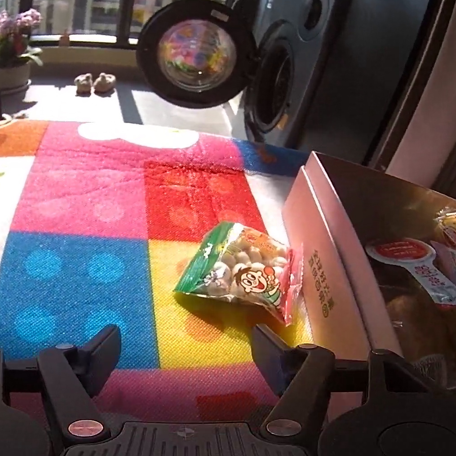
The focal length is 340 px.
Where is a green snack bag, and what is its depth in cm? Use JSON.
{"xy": [236, 263], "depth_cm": 21.9}
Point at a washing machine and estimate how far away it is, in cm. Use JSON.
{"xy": [199, 53], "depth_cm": 128.8}
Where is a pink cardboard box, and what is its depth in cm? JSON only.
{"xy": [341, 205], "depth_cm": 19.8}
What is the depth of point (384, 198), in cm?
26.1
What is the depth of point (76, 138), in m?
0.310
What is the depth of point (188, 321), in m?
0.199
